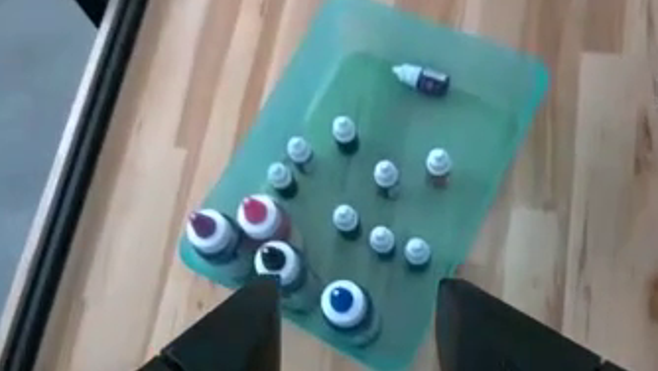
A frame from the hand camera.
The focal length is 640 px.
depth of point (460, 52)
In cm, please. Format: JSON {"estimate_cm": 52.8}
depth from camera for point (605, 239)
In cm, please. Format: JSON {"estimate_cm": 48.8}
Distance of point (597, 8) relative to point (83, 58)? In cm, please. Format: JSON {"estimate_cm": 147.2}
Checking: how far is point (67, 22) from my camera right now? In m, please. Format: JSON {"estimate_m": 1.775}
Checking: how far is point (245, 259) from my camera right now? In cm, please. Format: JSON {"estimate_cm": 45.8}
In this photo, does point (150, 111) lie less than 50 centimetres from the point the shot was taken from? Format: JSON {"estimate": false}
